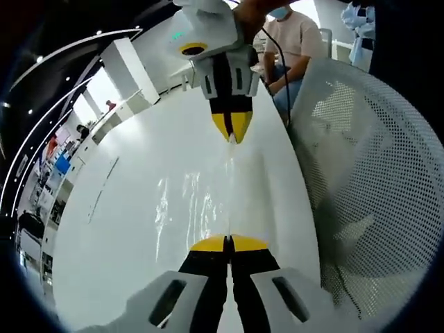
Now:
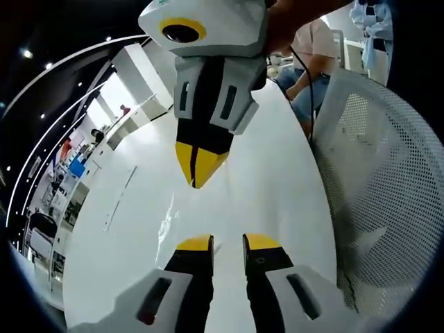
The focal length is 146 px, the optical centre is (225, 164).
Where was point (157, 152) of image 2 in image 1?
[140, 144]
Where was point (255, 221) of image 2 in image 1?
[233, 207]
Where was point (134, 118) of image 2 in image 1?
[119, 113]
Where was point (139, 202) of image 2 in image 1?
[120, 192]
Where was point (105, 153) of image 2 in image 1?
[89, 149]
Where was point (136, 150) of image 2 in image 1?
[119, 143]
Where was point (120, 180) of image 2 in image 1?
[102, 172]
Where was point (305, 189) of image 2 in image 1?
[284, 175]
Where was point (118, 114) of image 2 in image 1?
[104, 110]
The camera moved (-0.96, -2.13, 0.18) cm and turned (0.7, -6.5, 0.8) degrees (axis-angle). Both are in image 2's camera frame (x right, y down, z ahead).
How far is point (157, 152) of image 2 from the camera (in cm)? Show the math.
In image 1: (140, 144)
Lens distortion: too large to triangulate
Depth ≈ 49.9 cm
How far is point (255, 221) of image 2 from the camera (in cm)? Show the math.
In image 1: (233, 207)
Lens distortion: too large to triangulate
Depth ≈ 21.0 cm
